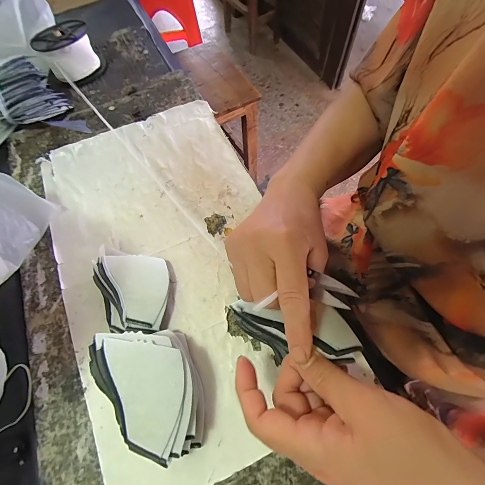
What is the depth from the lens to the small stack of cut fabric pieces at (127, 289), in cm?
28.6
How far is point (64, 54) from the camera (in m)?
0.431
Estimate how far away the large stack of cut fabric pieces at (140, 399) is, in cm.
23.6
